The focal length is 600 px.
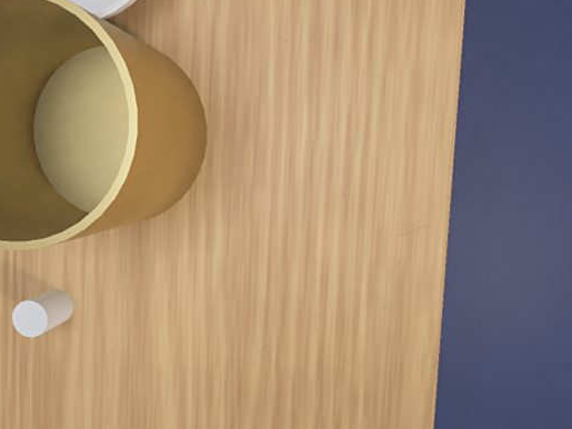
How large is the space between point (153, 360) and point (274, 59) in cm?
16.5

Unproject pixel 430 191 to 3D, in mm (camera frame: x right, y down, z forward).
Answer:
(70, -11, 287)

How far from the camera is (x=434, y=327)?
0.29m

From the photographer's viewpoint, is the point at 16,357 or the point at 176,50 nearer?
the point at 176,50

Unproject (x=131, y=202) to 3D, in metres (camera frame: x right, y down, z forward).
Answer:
(-0.059, -0.004, 0.230)

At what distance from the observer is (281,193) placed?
0.30 meters

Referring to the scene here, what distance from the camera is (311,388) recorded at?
0.30 m

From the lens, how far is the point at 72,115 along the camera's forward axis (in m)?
0.30

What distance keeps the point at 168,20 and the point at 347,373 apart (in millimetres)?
197

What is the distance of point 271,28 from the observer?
0.29 m

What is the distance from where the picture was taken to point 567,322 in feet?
3.75

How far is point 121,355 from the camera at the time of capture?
31.3cm

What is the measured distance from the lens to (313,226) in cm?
29.5

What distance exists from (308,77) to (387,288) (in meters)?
0.11

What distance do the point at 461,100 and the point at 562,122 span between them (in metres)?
0.19

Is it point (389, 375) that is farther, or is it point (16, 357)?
point (16, 357)
